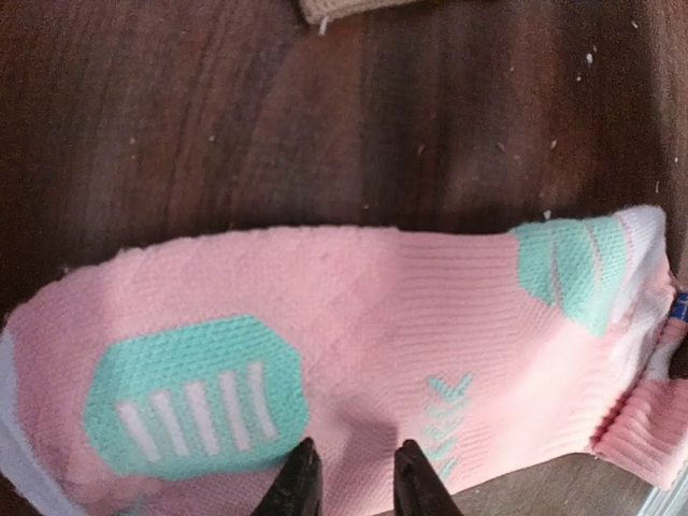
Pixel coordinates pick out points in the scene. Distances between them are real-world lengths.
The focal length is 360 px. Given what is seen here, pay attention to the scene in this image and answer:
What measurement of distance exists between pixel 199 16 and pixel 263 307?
7.2 cm

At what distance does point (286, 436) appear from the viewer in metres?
0.077

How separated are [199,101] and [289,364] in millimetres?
63

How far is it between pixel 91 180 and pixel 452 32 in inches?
3.95

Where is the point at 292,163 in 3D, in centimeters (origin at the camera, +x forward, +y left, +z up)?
(8.1, 1.4, 2.4)

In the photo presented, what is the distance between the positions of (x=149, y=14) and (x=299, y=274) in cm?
7.6

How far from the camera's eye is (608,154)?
10.1cm

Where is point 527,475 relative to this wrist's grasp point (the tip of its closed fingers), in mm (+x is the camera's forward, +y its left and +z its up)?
(30, -72, -33)

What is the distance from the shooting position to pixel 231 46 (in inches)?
2.83

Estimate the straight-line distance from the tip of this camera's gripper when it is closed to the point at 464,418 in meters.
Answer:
0.033

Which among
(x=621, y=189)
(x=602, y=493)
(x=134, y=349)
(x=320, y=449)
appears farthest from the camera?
(x=602, y=493)

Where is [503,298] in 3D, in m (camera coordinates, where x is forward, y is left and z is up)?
(0.088, -0.039, -0.008)

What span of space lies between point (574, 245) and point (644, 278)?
0.051 meters

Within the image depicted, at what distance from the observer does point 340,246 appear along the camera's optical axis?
7.6 centimetres

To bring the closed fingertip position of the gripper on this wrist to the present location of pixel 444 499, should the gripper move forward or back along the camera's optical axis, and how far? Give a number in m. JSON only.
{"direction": "back", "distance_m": 0.031}

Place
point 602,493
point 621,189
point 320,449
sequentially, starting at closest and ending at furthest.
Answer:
point 320,449
point 621,189
point 602,493

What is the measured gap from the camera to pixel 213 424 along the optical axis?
0.226 feet

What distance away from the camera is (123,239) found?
7.5 centimetres

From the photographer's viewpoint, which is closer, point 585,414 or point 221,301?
point 221,301

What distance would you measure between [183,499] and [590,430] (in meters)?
0.143

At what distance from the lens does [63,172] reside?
6.8 cm

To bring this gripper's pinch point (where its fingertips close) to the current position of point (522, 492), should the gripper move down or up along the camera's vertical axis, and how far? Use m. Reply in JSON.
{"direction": "down", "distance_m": 0.044}

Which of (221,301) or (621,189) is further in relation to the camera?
(621,189)

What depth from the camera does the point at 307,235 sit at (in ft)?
0.241

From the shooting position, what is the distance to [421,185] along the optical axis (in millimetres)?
89

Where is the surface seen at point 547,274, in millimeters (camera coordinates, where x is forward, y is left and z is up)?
(89, -53, -2)

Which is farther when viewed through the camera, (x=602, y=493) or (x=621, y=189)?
(x=602, y=493)
